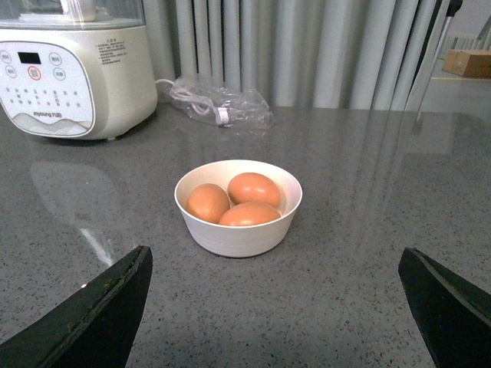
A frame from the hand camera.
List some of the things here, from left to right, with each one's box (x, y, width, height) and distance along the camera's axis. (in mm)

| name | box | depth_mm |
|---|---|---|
| white electric cooker | [0, 0, 157, 140] | 406 |
| clear plastic bag | [169, 74, 105, 56] | 594 |
| white bowl | [174, 159, 128, 99] | 251 |
| brown egg | [185, 183, 45, 41] | 278 |
| brown egg | [219, 202, 62, 24] | 257 |
| brown egg | [227, 172, 54, 36] | 306 |

